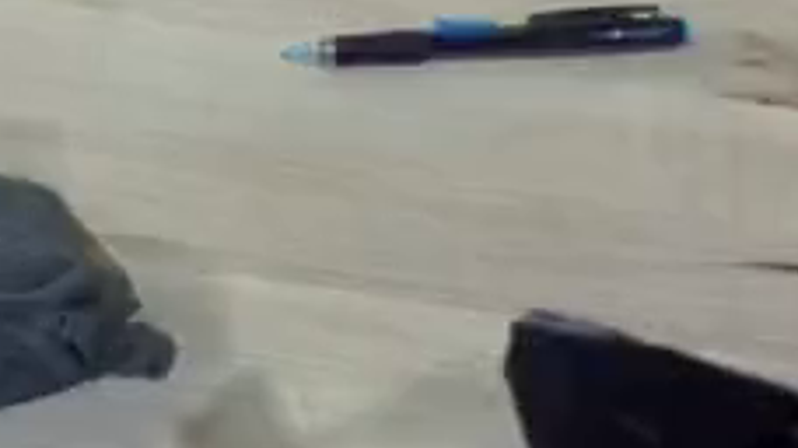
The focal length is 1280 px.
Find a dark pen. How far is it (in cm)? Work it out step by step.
Position in the image: (621, 29)
Edge pixels: (291, 48), (683, 25)
Span in pixels = √((683 - 291)² + (48 - 25)²) = 393 px
Real span ≈ 14.1 cm
Depth = focal length × real span / span in pixels = 1280 × 14.1 / 393 = 45.9 cm
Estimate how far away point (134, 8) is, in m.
0.485
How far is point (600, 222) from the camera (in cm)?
46.4
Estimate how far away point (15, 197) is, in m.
0.451
